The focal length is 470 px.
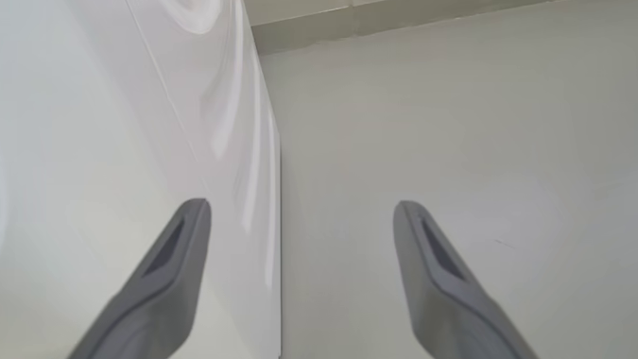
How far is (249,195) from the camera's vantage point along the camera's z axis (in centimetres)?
48.2

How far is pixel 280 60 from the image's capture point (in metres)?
1.046

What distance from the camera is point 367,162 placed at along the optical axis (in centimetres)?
74.0

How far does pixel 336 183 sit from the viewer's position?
716mm

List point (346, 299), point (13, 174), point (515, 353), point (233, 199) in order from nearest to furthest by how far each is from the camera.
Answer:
point (515, 353) → point (13, 174) → point (233, 199) → point (346, 299)

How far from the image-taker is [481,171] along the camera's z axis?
2.235 ft

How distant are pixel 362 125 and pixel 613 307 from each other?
45.6 cm

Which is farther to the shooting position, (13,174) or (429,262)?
(13,174)

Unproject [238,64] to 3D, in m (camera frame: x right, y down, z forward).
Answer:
(-0.094, -0.134, 0.529)

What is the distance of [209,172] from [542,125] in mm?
580

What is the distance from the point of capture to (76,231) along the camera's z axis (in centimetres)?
28.1

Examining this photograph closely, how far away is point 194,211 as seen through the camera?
0.101 metres

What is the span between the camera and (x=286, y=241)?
0.642 metres

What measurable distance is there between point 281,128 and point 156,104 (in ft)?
1.930

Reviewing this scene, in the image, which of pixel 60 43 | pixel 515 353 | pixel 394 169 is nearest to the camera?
pixel 515 353

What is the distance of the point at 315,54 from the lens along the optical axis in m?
1.047

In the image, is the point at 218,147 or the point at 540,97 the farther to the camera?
the point at 540,97

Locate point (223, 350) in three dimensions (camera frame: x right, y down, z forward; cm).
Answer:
(-8.2, 14.6, 39.1)

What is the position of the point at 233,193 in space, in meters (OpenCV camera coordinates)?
(-0.078, 0.012, 0.414)

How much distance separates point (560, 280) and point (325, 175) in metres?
0.350

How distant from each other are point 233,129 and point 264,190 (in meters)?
0.129

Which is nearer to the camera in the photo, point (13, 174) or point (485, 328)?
point (485, 328)

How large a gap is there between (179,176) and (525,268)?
43.3 cm
